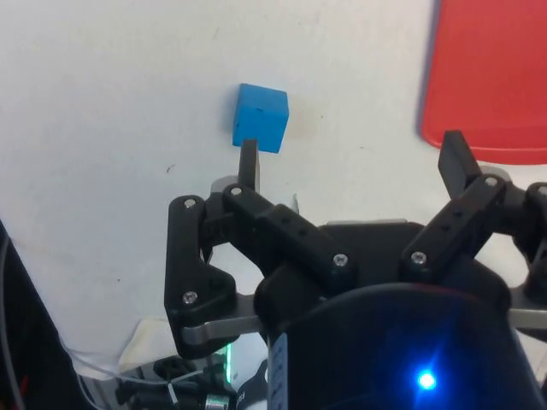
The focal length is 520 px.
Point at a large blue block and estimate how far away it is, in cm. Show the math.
Position in the image: (261, 120)
Endpoints: (236, 113), (286, 123)
Apparent span = √((286 − 236)² + (123 − 113)²) = 51 px
Actual span ≈ 5.1 cm
Distance from the camera = focal length × actual span ÷ apparent span = 520 × 5.1 ÷ 51 = 52.0 cm
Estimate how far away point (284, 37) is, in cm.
51.6
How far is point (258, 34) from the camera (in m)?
0.514
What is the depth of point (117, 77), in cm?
54.1
